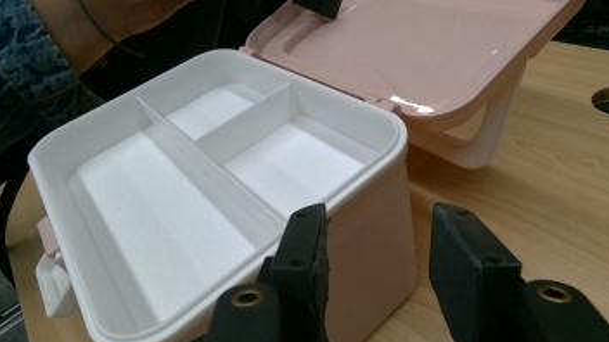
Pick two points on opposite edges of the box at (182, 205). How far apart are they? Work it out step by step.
True size ≈ 18.9 cm
Opposite edges: (46, 207), (409, 204)
Apparent size = √((409 − 46)² + (207 − 204)²) = 363 px
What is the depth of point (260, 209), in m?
0.184
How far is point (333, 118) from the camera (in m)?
0.226
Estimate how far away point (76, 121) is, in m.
0.256
